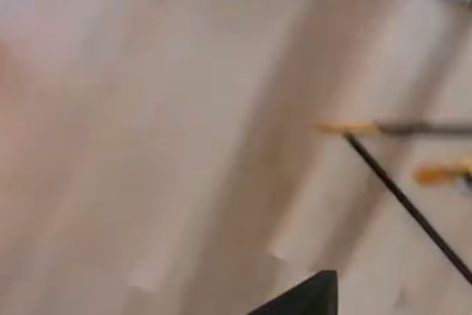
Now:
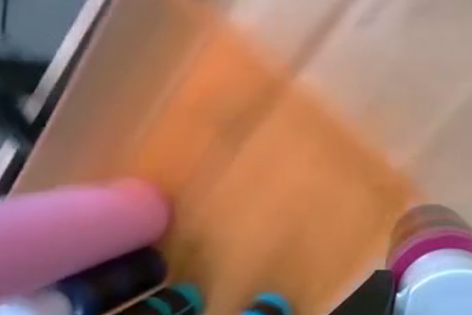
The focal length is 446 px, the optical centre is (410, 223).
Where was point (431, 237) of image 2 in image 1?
moved
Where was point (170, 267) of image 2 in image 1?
out of view
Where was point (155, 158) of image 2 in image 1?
out of view
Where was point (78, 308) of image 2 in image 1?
out of view
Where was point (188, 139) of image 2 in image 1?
out of view
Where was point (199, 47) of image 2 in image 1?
out of view
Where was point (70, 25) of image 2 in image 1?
out of view
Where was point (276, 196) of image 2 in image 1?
out of view
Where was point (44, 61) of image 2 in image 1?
out of view
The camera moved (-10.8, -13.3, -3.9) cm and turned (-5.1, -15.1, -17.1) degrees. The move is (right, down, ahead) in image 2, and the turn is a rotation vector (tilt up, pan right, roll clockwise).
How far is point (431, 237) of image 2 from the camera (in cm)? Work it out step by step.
Same point in image 1: it moved, so can't triangulate
Estimated depth: about 11.0 cm
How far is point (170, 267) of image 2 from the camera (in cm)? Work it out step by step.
Same point in image 1: out of view, so can't triangulate
Estimated depth: about 32.4 cm
